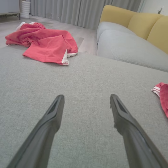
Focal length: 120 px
Prompt: please estimate depth for the garment near x=52, y=48
Response: 14.0 inches

Prompt: Determine the additional camera distance of the surface at x=57, y=16 over the surface at x=77, y=116.
Response: 129.5 inches

Prompt: What distance is the surface at x=57, y=55 from the camera at?
Response: 13.1 inches

